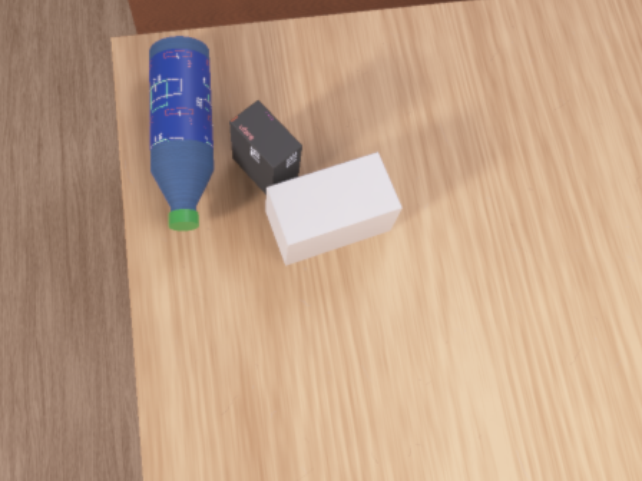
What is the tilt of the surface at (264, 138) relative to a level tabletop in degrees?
0°
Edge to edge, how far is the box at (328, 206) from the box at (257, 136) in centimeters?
0.8 centimetres
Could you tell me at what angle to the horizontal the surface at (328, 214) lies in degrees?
0°
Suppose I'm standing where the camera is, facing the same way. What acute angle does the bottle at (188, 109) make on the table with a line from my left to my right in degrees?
85°
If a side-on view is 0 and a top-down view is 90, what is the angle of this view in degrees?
72°
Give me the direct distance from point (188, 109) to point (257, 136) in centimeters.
8.7 centimetres
